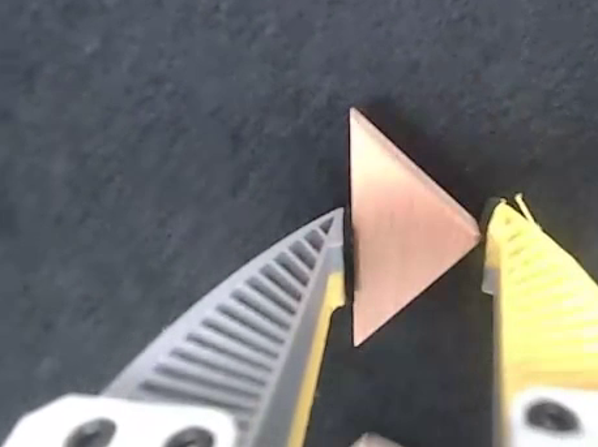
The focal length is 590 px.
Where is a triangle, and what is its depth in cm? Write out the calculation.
Pixel: (414, 232)
Endpoints: (352, 226), (475, 223)
Size in pixels = sqrt((475 - 352)^2 + (226 - 223)^2) = 123 px
True size ≈ 2.4 cm
Distance = focal length * true size / size in pixels = 590 * 2.4 / 123 = 11.5 cm
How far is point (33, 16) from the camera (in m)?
0.11
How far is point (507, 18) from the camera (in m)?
0.11
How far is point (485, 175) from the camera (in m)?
0.12
